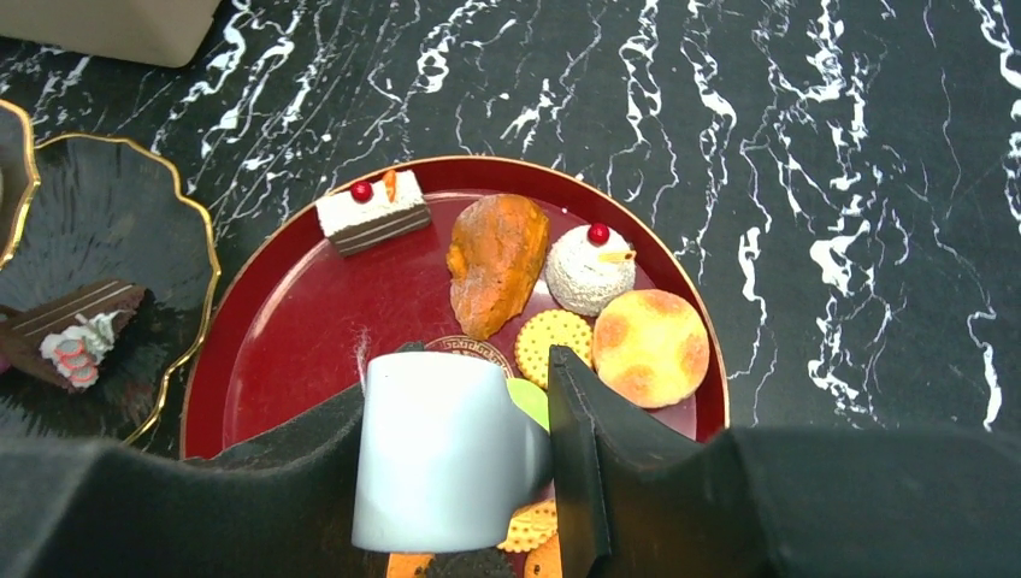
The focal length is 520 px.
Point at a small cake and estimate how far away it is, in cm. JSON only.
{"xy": [377, 211], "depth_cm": 31.8}
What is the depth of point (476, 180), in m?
0.351
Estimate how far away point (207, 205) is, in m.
0.369
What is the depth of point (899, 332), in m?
0.318
